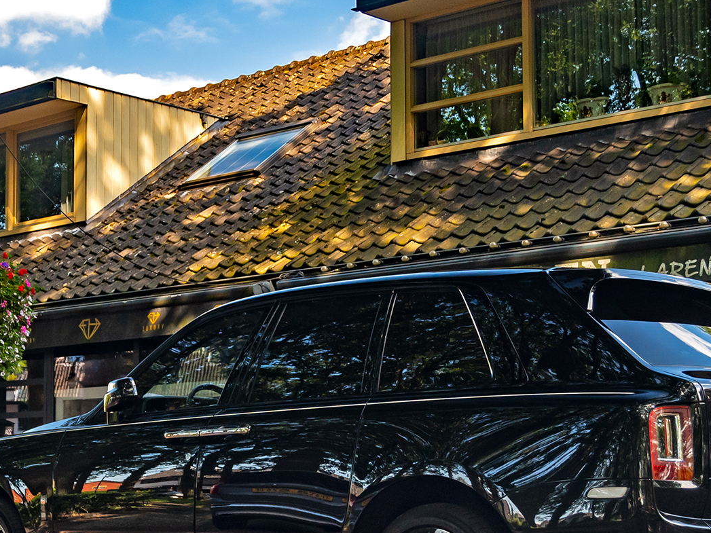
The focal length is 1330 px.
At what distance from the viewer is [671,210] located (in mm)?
11645

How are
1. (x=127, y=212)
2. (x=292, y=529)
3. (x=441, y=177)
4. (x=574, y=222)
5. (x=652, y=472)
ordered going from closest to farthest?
(x=652, y=472)
(x=292, y=529)
(x=574, y=222)
(x=441, y=177)
(x=127, y=212)

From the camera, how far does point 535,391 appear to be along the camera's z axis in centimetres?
536

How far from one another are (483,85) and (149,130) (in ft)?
19.8

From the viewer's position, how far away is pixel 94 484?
6729 millimetres

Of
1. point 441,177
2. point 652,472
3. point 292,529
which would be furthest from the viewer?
point 441,177

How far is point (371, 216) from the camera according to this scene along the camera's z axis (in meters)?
14.1

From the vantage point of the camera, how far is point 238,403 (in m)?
6.33

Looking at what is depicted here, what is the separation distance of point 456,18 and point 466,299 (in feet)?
31.9

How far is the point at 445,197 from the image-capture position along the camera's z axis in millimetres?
13851

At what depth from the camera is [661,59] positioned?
13.5 meters

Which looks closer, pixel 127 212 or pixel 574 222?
pixel 574 222

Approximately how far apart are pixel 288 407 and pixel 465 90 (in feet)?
30.3

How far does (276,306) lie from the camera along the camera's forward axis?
21.6ft

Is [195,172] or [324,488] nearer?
[324,488]

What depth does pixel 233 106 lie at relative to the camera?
20.2 metres

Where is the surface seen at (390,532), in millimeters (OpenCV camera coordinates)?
(145, 1117, 5552)

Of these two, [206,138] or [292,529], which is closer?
[292,529]

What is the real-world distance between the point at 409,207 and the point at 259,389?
779 centimetres

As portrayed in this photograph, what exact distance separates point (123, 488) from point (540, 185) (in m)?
7.46

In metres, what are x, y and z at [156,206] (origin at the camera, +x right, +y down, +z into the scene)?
(-2.61, -0.78, 17.35)

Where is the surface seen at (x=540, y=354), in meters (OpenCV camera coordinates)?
(0.75, 0.36, 5.47)

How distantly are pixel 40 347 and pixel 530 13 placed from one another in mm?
6929
